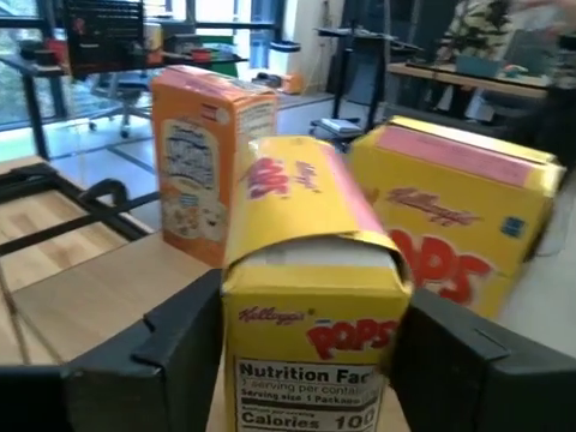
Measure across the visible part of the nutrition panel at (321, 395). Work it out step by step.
True span ≈ 3.4 cm
Opposite edges: (234, 395), (381, 395)
Span in pixels = 381 − 234 = 147 px
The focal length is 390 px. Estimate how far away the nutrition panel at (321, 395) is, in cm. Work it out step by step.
Distance from the camera = focal length × true span / span in pixels = 390 × 3.4 / 147 = 9.0 cm
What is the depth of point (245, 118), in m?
0.222
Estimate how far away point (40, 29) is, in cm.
336.0
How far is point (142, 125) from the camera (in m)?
3.876
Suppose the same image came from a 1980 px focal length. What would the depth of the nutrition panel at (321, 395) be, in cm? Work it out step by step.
Distance from the camera = focal length × true span / span in pixels = 1980 × 3.4 / 147 = 45.8 cm
